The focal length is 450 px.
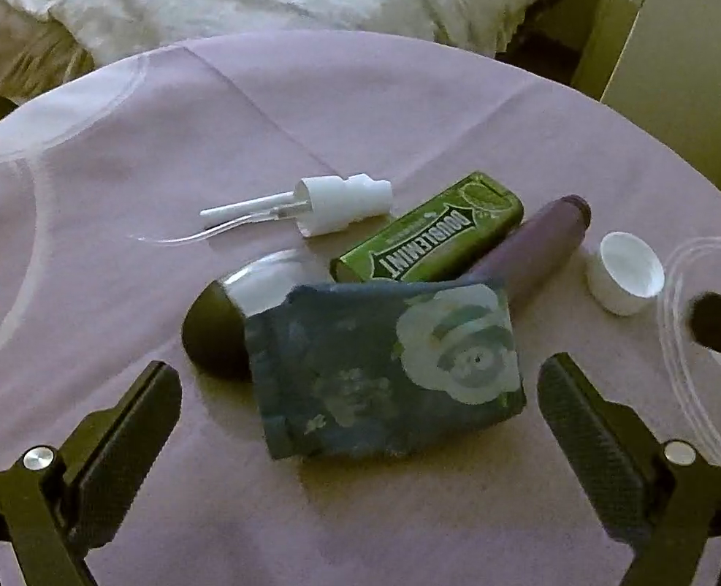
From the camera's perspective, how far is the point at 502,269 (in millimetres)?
153

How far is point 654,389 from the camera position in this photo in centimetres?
15.7

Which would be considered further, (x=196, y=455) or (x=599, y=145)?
(x=599, y=145)

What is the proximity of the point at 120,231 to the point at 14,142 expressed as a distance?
95mm

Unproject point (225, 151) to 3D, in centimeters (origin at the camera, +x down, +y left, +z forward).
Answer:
(-6.4, 6.3, 19.5)

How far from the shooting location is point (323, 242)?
0.572ft

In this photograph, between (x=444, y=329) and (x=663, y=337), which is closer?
(x=444, y=329)

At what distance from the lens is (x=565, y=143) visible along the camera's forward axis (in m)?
0.235

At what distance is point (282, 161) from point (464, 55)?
6.71 inches

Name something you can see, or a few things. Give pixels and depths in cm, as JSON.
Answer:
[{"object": "purple tube", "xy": [530, 248], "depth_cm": 16.1}, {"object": "dark floral pouch", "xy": [388, 372], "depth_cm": 12.5}, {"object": "dark rounded bottle", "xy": [242, 306], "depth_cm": 13.9}, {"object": "round table", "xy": [199, 530], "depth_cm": 11.2}, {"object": "green Doublemint gum box", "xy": [428, 233], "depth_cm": 16.0}, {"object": "white cap", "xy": [629, 273], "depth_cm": 17.4}]

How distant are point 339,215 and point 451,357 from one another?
0.071 meters

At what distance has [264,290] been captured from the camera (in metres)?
0.145

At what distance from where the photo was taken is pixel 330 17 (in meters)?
0.408

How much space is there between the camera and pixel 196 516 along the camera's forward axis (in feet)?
0.373

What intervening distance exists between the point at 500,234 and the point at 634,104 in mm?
635

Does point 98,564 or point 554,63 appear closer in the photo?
point 98,564

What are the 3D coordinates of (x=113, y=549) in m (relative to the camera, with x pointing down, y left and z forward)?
(0.078, 0.071, 0.102)

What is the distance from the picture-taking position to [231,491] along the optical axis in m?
0.120
